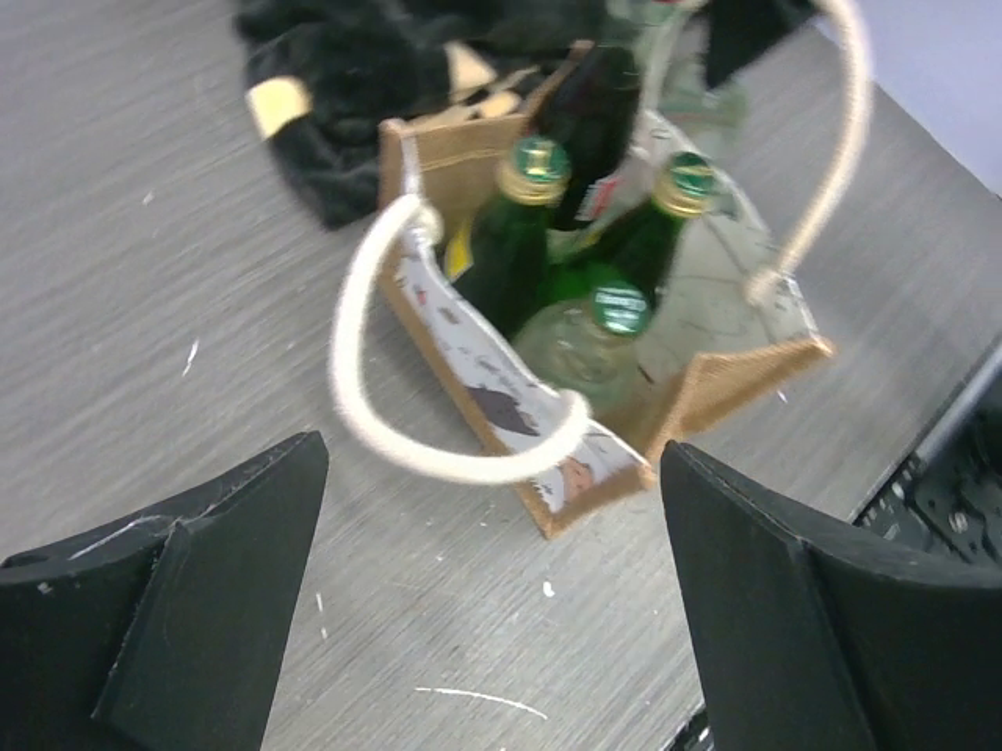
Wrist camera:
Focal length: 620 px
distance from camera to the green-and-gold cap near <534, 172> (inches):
10
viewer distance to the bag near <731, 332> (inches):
14
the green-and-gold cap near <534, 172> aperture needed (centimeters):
3
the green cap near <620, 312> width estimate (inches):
1
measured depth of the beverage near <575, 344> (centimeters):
29
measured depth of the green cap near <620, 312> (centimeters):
26
